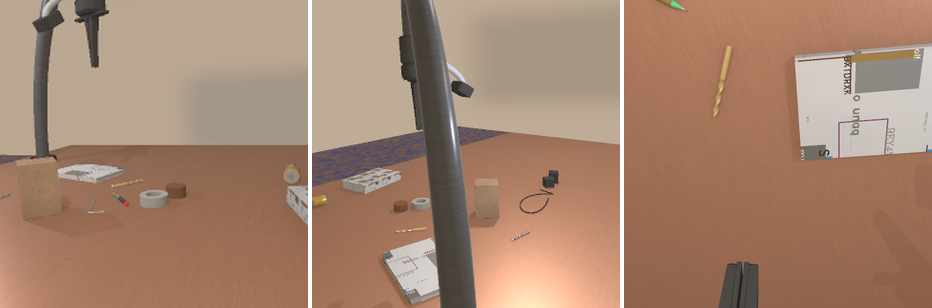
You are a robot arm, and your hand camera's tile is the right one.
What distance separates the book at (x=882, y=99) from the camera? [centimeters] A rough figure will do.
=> 36
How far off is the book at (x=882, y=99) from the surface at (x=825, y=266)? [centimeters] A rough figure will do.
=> 29
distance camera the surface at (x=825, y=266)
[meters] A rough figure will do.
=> 0.52
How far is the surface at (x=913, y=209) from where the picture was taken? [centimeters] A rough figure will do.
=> 46
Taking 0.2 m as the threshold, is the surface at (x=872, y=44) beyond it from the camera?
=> Yes.
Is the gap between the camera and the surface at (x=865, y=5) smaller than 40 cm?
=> Yes.
